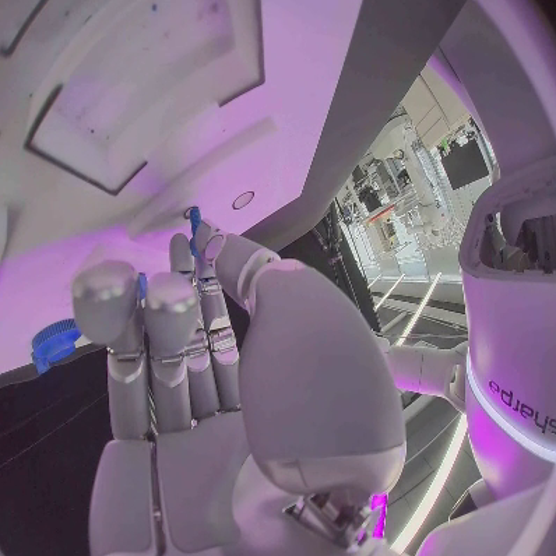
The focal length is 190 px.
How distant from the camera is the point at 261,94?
80 mm

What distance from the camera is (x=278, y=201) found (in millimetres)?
234

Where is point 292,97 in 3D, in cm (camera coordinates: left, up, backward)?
(-1.1, 8.6, -9.4)

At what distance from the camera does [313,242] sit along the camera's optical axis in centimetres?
72.1

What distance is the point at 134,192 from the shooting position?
0.259 ft

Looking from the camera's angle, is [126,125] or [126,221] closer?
[126,125]

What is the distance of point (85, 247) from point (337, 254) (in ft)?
2.35

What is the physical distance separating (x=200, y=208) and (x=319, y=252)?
2.051 feet

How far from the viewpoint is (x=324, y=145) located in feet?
0.57

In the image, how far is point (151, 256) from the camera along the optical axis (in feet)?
0.46

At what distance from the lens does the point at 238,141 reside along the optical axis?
9.9 cm

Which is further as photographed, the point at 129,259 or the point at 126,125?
the point at 129,259

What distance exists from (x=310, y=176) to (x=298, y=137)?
0.10 metres

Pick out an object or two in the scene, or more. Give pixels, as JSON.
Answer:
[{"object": "small blue peg", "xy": [194, 220]}, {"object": "blue gear", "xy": [55, 342]}]

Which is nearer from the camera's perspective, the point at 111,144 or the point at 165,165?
the point at 111,144

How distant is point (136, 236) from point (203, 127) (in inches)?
3.09

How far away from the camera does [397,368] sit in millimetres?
397

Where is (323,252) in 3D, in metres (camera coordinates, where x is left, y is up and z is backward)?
(-0.175, 0.080, -0.719)
